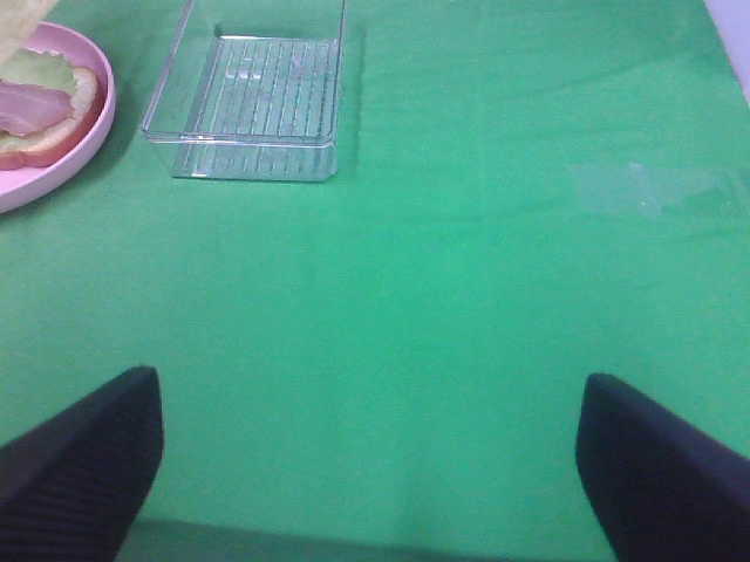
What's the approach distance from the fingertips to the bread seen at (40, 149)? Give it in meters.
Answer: About 0.322m
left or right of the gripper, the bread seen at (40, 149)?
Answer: Left
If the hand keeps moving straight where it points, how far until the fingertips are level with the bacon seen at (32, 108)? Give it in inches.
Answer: About 13.6in
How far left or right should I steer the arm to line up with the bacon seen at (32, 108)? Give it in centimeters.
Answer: 24.2cm left
